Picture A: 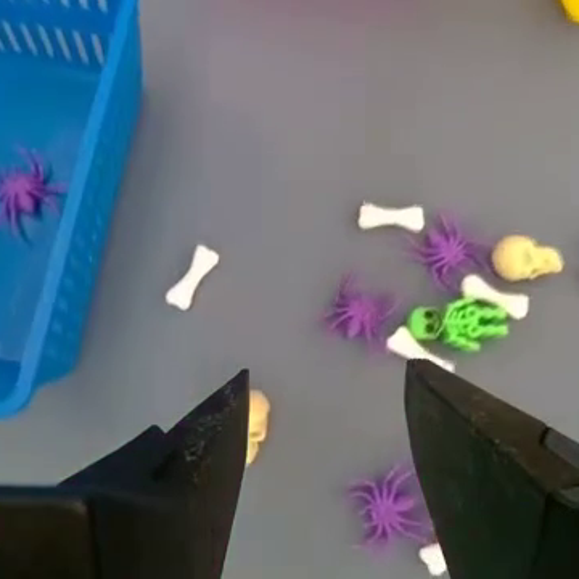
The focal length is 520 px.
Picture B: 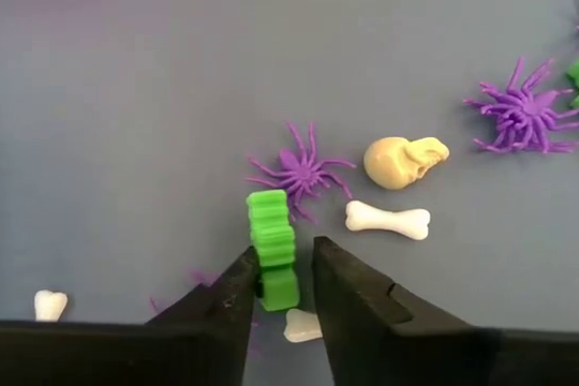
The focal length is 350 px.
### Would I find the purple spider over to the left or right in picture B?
Right

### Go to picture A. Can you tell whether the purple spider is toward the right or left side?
Left

